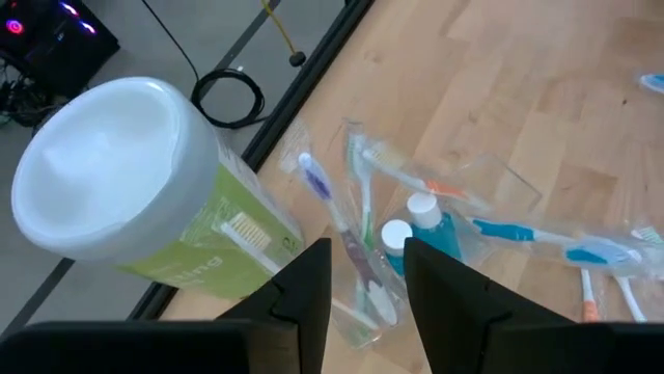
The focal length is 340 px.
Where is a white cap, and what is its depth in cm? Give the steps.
Pixel: (422, 202)
Edge pixels: (417, 193), (433, 226)
Size in the image = √((433 − 417)² + (226 − 193)²) = 37 px
Real size ≈ 2.7 cm
Distance from the camera = focal length × real size / size in the image = 340 × 2.7 / 37 = 24.8 cm
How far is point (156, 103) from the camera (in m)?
0.18
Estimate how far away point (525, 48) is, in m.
0.40
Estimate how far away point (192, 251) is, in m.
0.19
